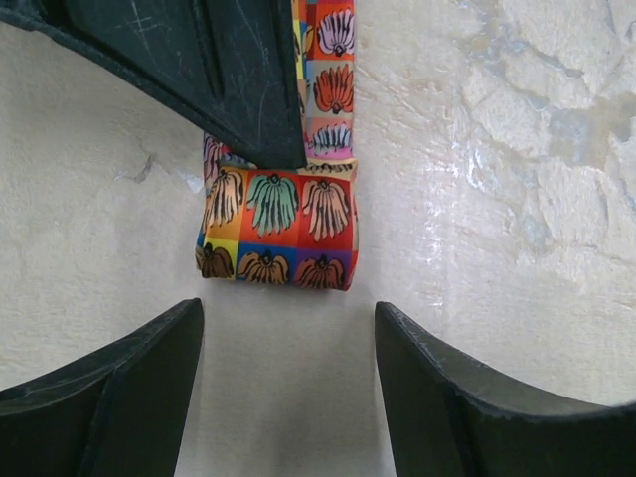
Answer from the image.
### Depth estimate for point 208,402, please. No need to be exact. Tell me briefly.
Depth: 6 inches.

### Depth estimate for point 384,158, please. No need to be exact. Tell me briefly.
Depth: 7 inches.

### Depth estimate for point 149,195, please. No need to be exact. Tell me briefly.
Depth: 6 inches.

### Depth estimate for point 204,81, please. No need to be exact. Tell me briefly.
Depth: 5 inches.

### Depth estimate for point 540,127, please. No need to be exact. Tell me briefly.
Depth: 7 inches.

